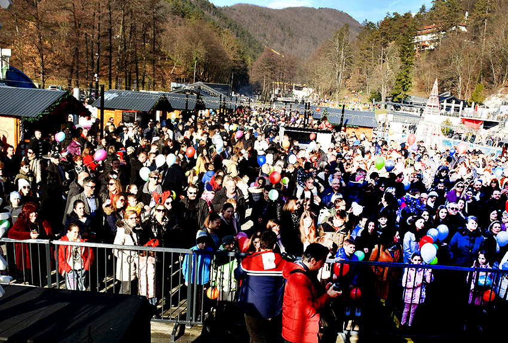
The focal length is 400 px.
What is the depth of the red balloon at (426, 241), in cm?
586.7
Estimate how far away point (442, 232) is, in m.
6.734
